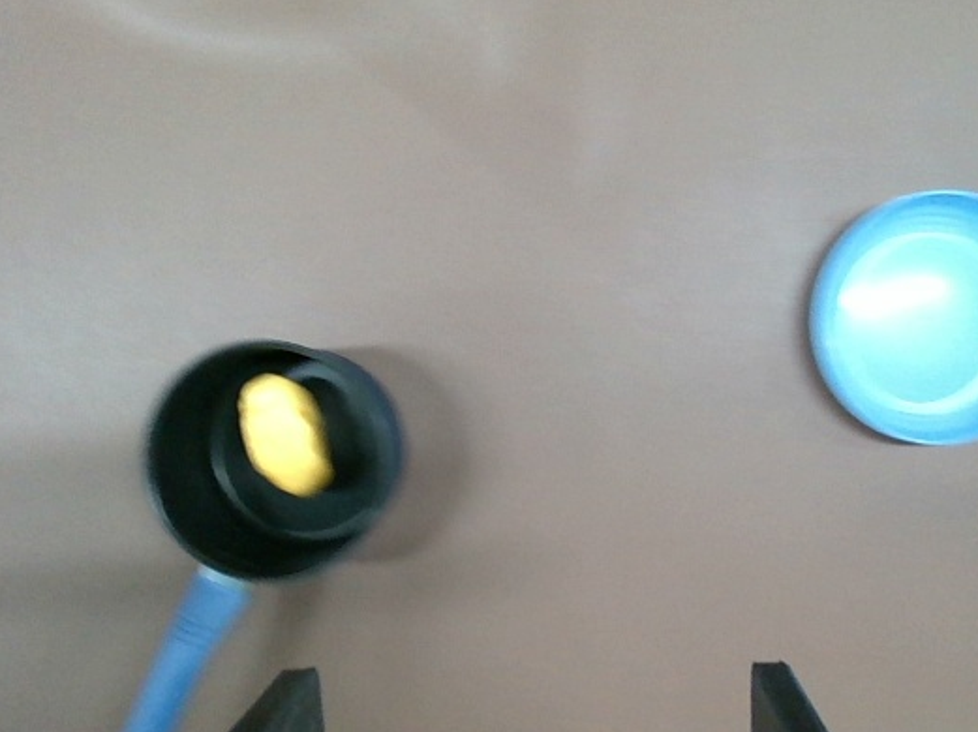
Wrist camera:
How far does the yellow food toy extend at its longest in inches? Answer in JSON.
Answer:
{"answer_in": 3.6}
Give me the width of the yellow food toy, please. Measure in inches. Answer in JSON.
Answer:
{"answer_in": 2.2}
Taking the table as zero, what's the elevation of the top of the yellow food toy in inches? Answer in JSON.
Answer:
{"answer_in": 2.3}
